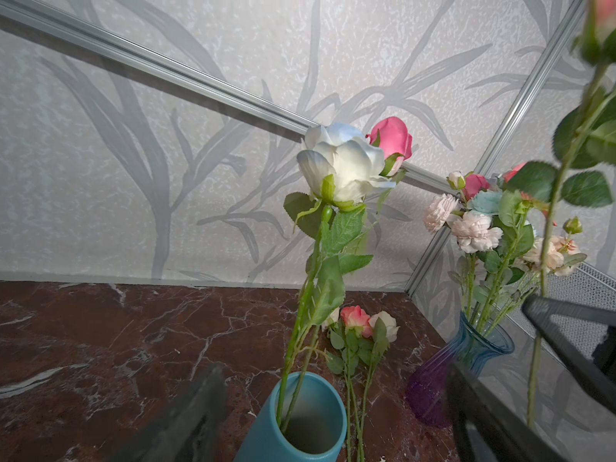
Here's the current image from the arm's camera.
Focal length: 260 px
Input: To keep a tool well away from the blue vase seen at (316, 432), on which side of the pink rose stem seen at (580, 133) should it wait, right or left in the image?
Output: Right
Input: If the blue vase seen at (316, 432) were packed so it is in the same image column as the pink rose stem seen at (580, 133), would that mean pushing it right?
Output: Yes
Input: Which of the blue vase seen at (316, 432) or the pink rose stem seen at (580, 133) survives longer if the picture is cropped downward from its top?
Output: The blue vase
